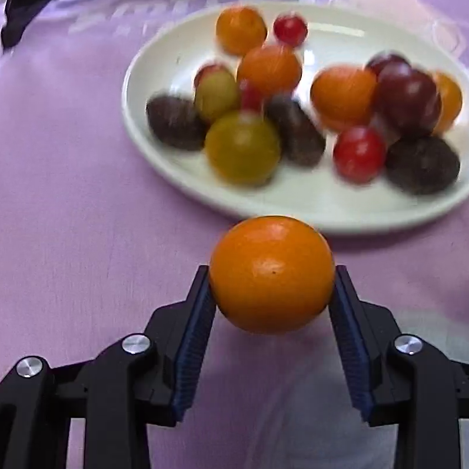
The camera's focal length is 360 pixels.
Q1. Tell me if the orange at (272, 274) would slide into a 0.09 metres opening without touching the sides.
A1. Yes

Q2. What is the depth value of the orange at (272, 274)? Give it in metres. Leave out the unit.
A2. 0.098

